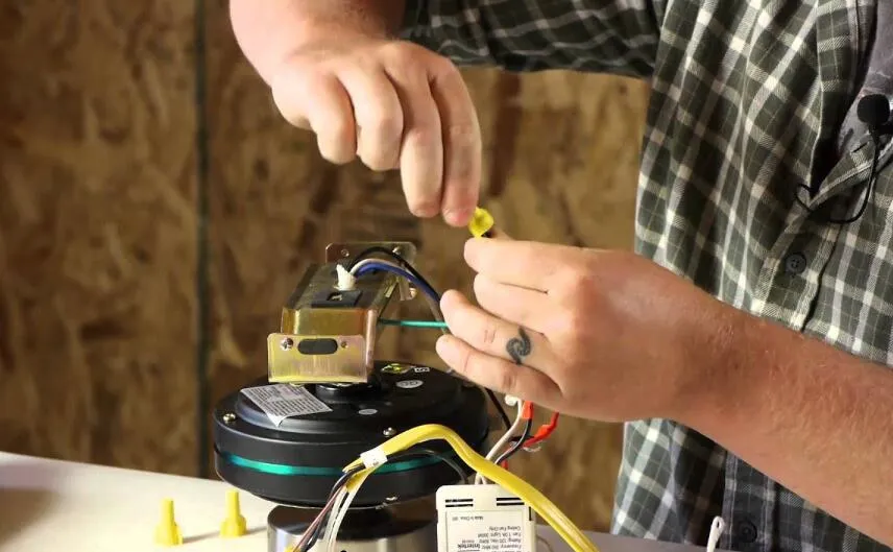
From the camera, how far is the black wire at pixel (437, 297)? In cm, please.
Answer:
About 82.5 centimeters
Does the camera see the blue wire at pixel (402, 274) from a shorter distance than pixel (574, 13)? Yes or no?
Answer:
Yes
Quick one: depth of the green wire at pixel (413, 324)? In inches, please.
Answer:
About 31.9 inches
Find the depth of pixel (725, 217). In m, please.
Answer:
About 1.007 meters
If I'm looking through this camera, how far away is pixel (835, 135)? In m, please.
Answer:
About 0.934 meters
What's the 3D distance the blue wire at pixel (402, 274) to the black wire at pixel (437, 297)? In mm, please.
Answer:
About 23 millimeters
